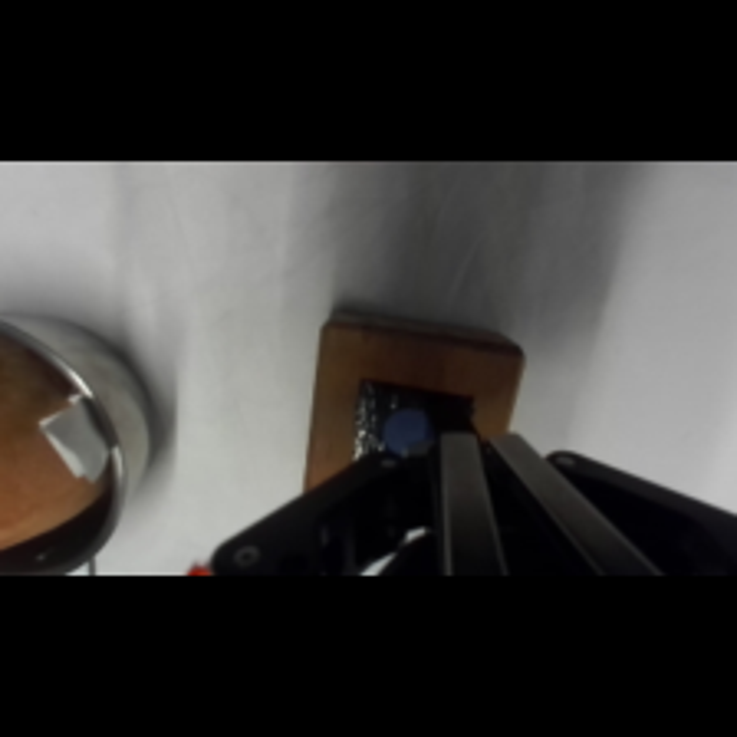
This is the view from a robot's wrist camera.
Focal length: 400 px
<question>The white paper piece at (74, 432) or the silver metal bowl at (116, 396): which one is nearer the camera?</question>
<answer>Going with the white paper piece.</answer>
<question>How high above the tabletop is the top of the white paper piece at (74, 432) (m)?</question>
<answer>It reaches 0.067 m.</answer>
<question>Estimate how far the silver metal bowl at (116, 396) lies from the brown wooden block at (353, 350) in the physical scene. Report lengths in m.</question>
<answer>Close to 0.111 m.</answer>
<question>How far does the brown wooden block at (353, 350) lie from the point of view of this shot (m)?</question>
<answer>Depth: 0.167 m.</answer>
